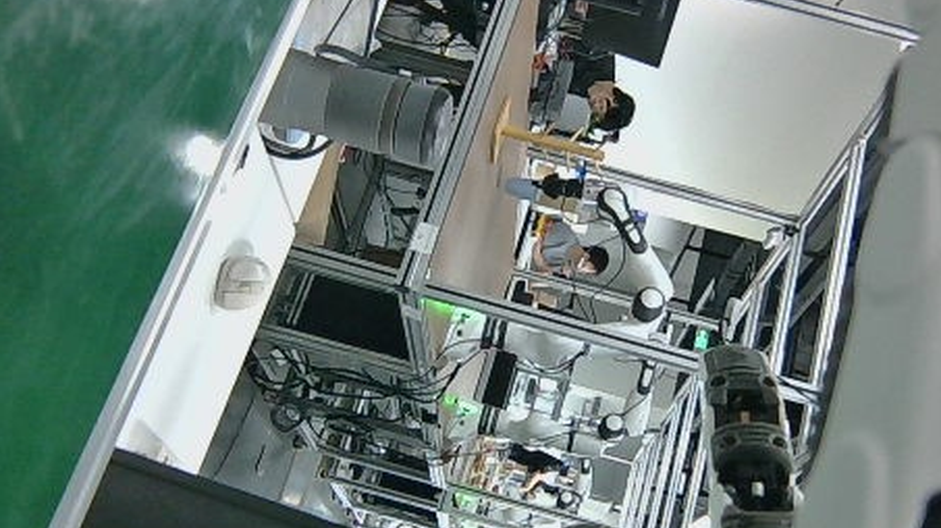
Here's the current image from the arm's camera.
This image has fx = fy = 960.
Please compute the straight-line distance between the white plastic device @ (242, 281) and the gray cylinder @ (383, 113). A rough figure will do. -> 33 centimeters.
